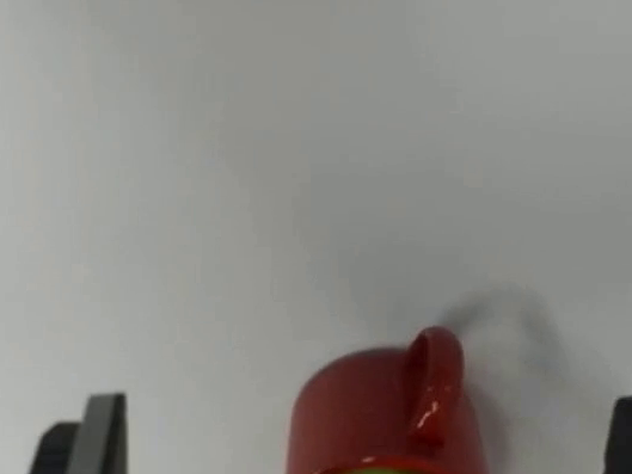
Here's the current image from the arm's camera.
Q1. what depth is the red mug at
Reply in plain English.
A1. Seen from the camera, the red mug lies at a depth of 341 mm.

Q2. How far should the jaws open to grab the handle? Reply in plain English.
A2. For the handle, the width is 23 mm.

